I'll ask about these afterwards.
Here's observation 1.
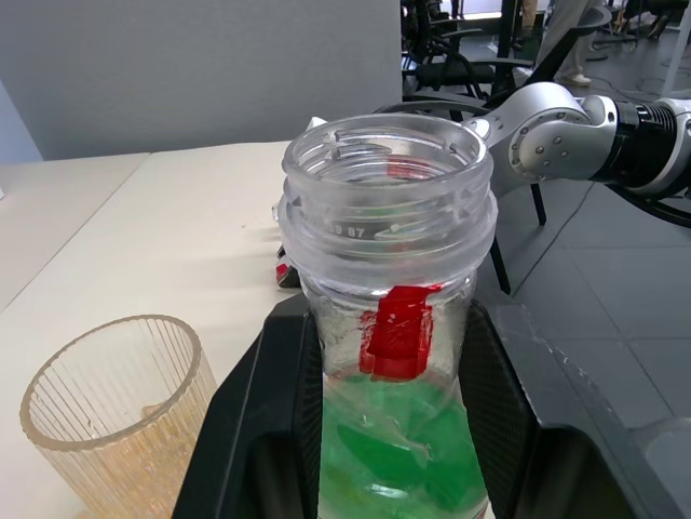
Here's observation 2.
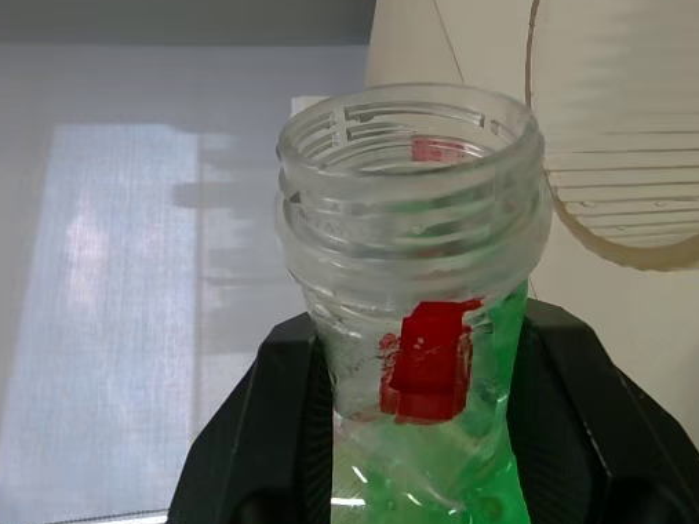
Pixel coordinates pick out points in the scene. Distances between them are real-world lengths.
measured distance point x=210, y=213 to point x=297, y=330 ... 32.7 inches.
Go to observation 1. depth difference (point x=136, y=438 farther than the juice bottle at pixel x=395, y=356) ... 3.1 inches.
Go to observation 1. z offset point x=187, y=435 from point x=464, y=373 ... 3.2 inches.
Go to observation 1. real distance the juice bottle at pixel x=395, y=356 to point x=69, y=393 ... 6.8 inches.
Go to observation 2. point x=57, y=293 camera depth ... 31.9 inches.
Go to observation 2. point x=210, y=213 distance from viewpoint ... 34.6 inches.
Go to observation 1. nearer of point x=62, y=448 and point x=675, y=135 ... Point x=62, y=448.
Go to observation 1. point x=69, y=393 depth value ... 7.1 inches.
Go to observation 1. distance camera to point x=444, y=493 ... 3.8 inches.
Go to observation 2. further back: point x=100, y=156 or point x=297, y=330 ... Point x=100, y=156.
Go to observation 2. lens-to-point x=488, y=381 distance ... 3.0 inches.
